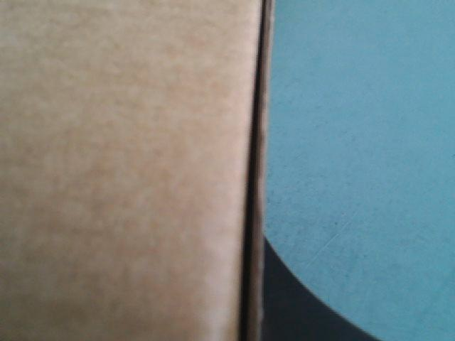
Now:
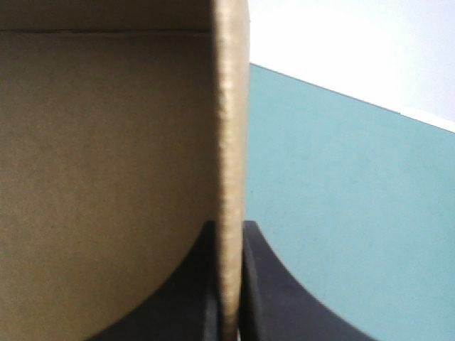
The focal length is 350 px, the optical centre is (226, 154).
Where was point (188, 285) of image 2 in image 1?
on the gripper
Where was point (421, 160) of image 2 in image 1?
out of view
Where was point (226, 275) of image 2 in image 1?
moved
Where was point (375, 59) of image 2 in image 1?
out of view
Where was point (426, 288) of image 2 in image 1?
out of view
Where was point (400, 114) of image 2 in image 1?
out of view
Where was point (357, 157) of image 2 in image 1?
out of view
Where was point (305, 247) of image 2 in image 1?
out of view
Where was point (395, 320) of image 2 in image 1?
out of view
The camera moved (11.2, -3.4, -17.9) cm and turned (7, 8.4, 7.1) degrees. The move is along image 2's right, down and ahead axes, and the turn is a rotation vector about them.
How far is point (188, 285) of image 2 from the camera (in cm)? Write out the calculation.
In image 1: it moves with the camera, so can't triangulate
Depth by eye ≈ 7.9 cm
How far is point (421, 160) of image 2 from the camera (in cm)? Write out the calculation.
In image 1: out of view, so can't triangulate
Depth by eye ≈ 56.2 cm
